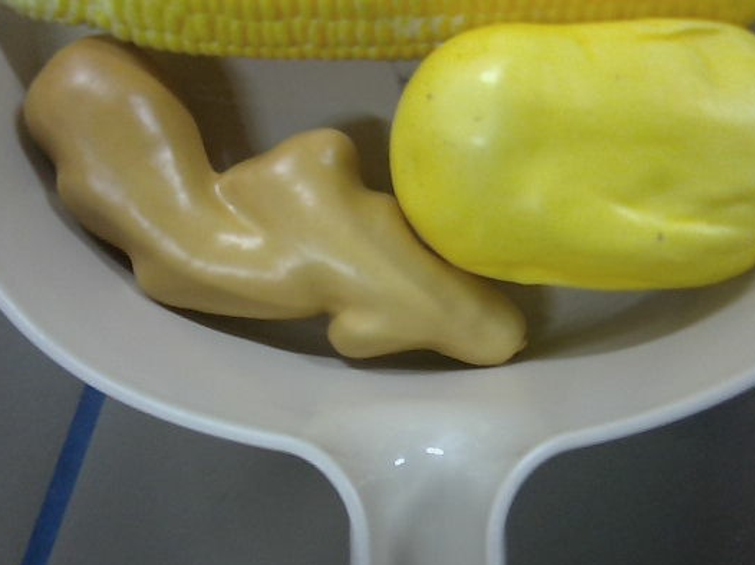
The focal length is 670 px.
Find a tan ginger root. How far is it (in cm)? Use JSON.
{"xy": [280, 235], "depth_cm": 16.2}
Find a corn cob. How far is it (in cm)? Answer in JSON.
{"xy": [322, 29], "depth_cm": 15.6}
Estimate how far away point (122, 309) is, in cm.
16.4
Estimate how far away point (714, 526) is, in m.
0.332
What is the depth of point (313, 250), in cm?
16.1
